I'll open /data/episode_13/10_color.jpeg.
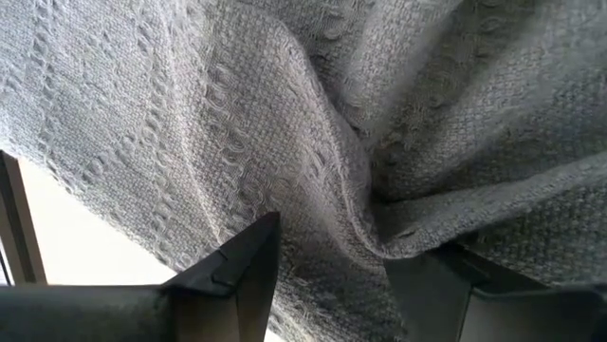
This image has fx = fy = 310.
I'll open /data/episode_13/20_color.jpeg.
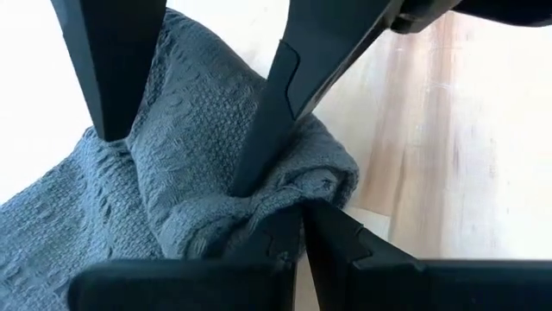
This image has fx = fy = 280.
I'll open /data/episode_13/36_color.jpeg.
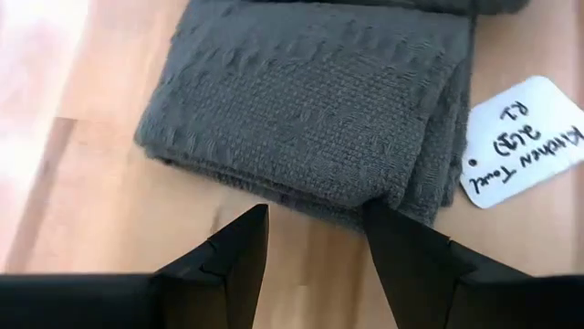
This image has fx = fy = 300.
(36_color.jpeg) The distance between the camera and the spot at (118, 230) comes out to 12.3 centimetres.
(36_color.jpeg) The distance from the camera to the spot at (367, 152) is 9.8 centimetres.
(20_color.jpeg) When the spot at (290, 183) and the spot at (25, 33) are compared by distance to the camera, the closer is the spot at (290, 183).
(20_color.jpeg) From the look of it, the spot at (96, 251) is 11.1 centimetres from the camera.
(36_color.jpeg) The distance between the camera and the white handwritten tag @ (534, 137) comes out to 11.0 centimetres.
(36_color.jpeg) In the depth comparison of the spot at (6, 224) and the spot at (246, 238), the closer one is the spot at (246, 238).
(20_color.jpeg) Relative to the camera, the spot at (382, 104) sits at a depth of 15.1 centimetres.
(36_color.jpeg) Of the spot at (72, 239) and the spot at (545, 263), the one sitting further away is the spot at (72, 239).
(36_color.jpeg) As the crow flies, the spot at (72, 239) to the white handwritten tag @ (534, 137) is 19.0 centimetres.
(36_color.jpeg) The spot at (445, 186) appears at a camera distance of 10.6 centimetres.
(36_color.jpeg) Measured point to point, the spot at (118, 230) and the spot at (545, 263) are 16.2 centimetres apart.
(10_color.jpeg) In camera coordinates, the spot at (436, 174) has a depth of 8.6 centimetres.
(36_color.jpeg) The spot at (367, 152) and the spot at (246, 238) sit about 4.9 centimetres from each other.
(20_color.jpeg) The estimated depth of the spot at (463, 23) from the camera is 16.9 centimetres.
